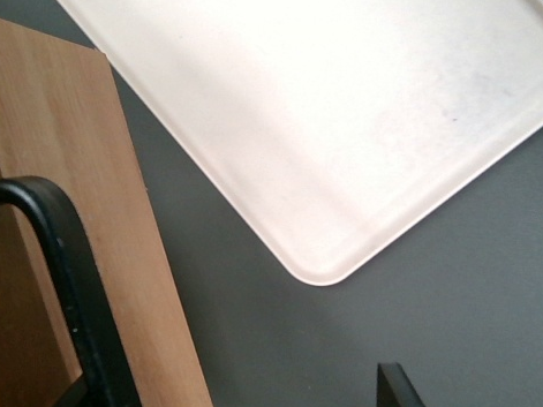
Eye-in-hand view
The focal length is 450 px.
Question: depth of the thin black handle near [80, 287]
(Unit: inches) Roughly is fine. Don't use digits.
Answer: Five inches

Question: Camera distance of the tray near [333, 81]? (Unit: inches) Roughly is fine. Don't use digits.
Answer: Fourteen inches

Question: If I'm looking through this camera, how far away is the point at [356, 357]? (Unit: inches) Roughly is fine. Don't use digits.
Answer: Fifteen inches

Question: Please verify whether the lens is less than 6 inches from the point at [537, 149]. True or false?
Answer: False

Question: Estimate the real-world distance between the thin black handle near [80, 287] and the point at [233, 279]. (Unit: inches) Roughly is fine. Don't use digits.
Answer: Twelve inches

